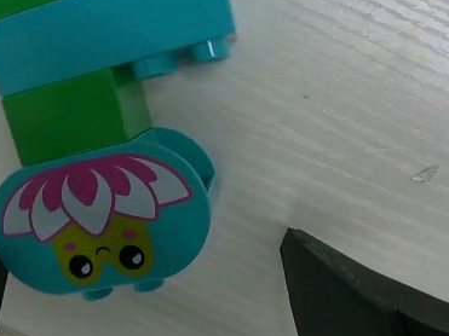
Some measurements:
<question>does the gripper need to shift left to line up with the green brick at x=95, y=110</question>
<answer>yes</answer>
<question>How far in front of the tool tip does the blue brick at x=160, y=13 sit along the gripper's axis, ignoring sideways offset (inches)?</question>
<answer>That'd be 0.9 inches.</answer>
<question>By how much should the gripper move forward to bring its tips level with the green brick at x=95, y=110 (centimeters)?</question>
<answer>1.1 centimeters along the approach axis.</answer>
